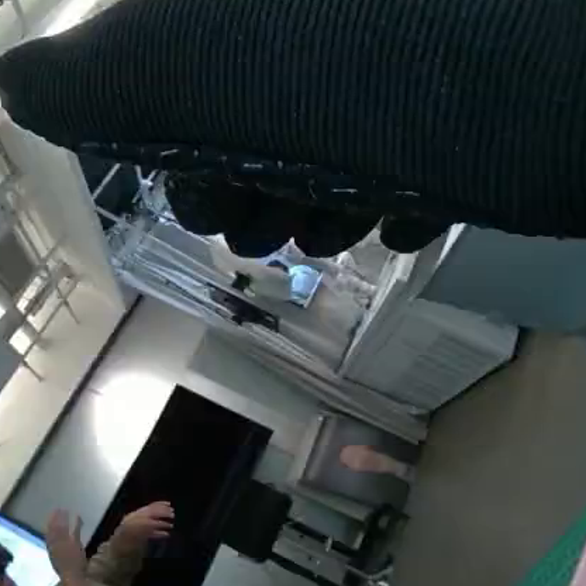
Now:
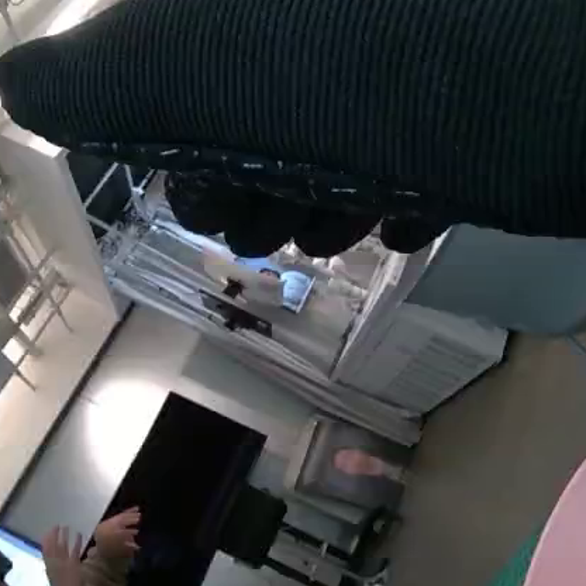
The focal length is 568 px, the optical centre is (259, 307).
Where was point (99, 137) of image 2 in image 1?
on the gripper
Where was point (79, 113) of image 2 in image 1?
on the gripper
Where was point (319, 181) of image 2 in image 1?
on the gripper
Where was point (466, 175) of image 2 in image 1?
on the gripper
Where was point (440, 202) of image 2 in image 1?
on the gripper
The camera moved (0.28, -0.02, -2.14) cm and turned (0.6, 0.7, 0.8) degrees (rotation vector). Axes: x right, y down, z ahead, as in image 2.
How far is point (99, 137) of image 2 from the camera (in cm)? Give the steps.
Match in image 1: it moves with the camera, so can't triangulate
Estimated depth ≈ 9.3 cm
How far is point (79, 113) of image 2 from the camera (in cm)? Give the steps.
Match in image 1: it moves with the camera, so can't triangulate
Estimated depth ≈ 9.1 cm
